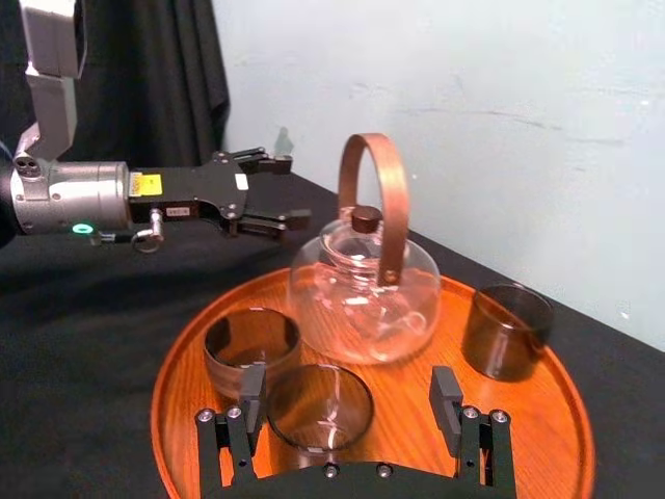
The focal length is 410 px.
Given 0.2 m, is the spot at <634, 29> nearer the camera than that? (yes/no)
no

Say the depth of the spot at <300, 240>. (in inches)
about 22.6 in

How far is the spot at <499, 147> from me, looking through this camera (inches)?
about 18.6 in

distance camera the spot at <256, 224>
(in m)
about 0.348 m

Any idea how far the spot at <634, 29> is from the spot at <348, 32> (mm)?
about 386 mm

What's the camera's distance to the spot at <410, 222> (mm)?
about 622 mm

